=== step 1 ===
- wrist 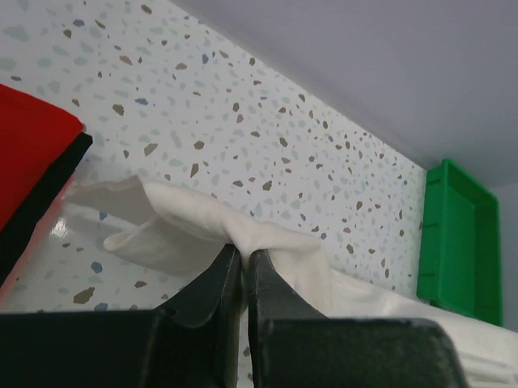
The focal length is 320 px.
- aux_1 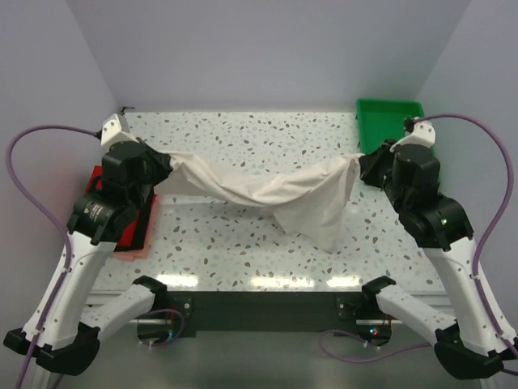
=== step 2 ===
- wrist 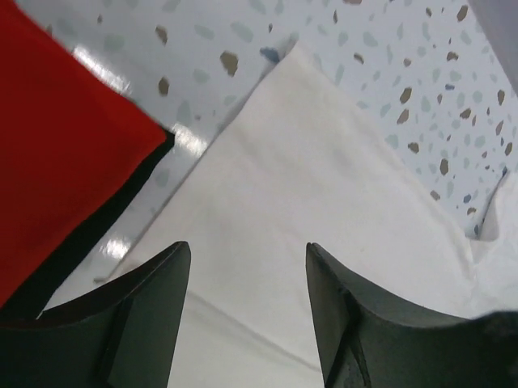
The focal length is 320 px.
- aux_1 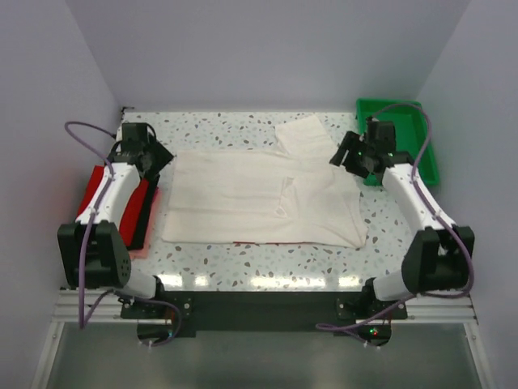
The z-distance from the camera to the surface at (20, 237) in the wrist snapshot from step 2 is 0.146 m.
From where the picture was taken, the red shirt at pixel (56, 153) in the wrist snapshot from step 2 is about 0.143 m away.
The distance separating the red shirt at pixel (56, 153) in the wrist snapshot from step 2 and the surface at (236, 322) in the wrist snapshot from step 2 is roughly 0.234 m.
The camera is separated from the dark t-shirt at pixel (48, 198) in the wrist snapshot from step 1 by 0.339 m.
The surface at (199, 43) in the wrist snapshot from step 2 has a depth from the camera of 0.248 m.
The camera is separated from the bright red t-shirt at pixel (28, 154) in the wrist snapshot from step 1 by 0.316 m.
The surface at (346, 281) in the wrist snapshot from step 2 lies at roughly 0.096 m from the camera.
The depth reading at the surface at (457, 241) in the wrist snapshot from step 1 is 0.824 m.
